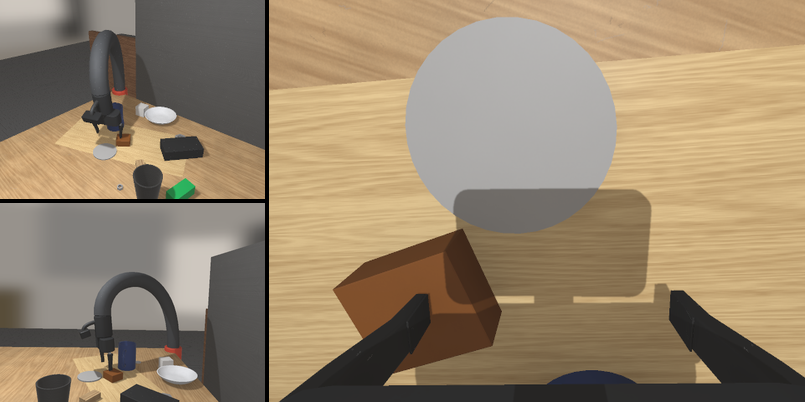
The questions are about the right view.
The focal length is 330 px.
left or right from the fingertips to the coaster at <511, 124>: Left.
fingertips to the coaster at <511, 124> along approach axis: 16 millimetres.
